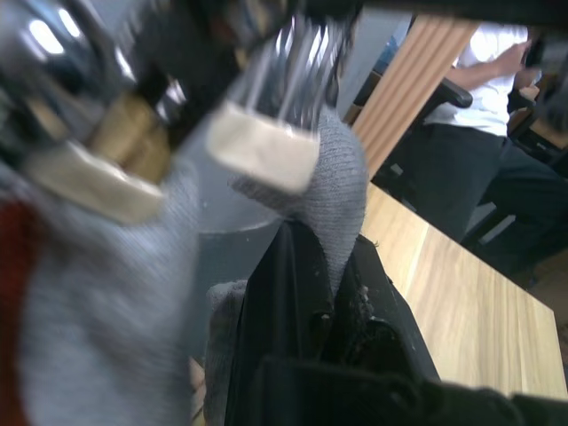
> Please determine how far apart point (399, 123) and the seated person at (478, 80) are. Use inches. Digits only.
32.6
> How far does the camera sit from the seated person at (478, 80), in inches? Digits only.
37.9
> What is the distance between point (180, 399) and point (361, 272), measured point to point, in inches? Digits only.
1.9
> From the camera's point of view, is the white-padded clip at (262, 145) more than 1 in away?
yes
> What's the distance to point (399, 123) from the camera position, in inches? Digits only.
12.7
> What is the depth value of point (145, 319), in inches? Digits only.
2.6
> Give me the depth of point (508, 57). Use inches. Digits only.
36.9
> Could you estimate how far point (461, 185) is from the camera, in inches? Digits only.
36.8
